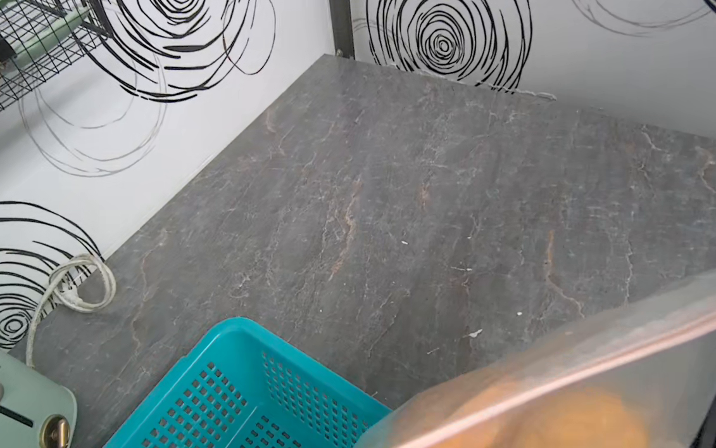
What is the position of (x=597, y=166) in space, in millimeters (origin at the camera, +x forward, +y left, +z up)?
(625, -320, 67)

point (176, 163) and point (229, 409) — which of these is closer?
point (229, 409)

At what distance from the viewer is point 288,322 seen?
1.688 ft

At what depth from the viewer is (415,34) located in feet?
2.849

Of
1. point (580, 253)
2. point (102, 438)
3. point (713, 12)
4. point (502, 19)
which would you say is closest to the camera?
point (102, 438)

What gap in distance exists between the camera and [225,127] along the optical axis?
0.757 m

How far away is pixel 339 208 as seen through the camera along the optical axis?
0.634 m

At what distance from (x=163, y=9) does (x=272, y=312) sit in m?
0.427

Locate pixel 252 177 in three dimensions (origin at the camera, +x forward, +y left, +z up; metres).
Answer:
(0.703, 0.175, 0.068)

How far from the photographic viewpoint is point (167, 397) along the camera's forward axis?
358 millimetres

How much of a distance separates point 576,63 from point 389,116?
0.292m

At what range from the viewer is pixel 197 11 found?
662mm

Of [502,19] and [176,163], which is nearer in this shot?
[176,163]

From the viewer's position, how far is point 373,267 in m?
0.556

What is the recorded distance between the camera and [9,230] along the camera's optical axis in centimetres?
51.3

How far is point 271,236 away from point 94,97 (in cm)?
29.0

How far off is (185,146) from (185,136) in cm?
1.4

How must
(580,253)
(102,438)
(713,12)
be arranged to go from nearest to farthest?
(102,438) → (580,253) → (713,12)

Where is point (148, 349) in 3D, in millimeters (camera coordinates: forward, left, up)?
(508, 269, -151)

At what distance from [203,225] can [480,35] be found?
0.556 m

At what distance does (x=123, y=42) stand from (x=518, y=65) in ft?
2.033

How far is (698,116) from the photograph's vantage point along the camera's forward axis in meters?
0.678
